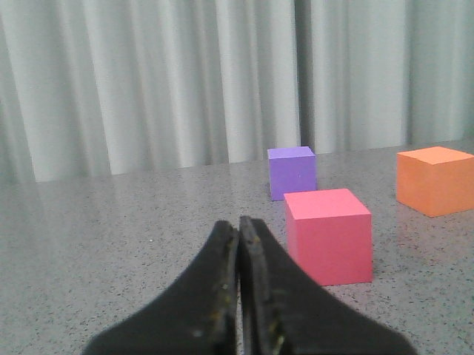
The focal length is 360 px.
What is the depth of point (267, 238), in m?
0.103
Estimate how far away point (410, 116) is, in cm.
74.7
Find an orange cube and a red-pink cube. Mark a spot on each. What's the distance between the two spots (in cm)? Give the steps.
Orange cube: pixel (435, 177), depth ≈ 39.3 cm
Red-pink cube: pixel (328, 222), depth ≈ 28.4 cm
Offset in the image plane ≈ 14.4 cm
Depth offset = 39.3 − 28.4 = 10.9 cm
Straight-line distance = √(offset in the image plane² + depth offset²) = √(14.4² + 10.9²) = 18.1 cm
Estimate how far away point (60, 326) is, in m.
0.278
